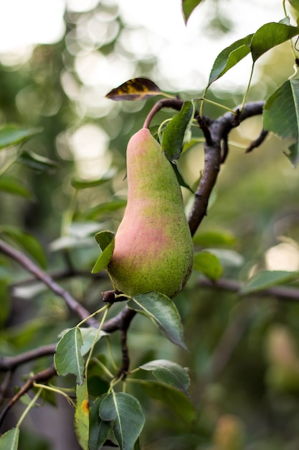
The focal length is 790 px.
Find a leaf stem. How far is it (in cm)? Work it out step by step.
Position in the image: (96, 338)
Endpoints: (85, 379), (108, 303)
Apparent size = √((108 - 85)² + (379 - 303)²) = 79 px
Actual size ≈ 5.3 cm
Distance = focal length · actual size / apparent size = 790 · 5.3 / 79 = 53.0 cm
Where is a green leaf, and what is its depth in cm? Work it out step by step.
Position in the image: (160, 314)
Endpoints: (138, 294), (186, 347)
Apparent size = √((186 - 138)² + (347 - 294)²) = 72 px
Actual size ≈ 4.4 cm
Distance = focal length · actual size / apparent size = 790 · 4.4 / 72 = 48.3 cm
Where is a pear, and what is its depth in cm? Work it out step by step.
Position in the image: (151, 226)
Endpoints: (145, 128), (153, 290)
Apparent size = √((153 - 145)² + (290 - 128)²) = 162 px
Actual size ≈ 10.5 cm
Distance = focal length · actual size / apparent size = 790 · 10.5 / 162 = 51.2 cm
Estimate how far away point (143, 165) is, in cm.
54.7
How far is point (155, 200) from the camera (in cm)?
53.1
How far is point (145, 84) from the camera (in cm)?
55.5
